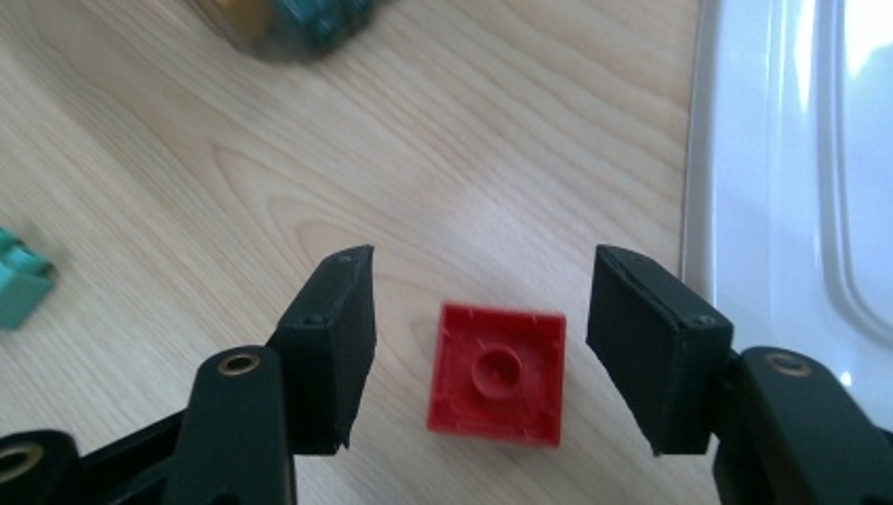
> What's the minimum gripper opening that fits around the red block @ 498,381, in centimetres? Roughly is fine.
about 3 centimetres
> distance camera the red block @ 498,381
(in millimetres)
about 119 millimetres
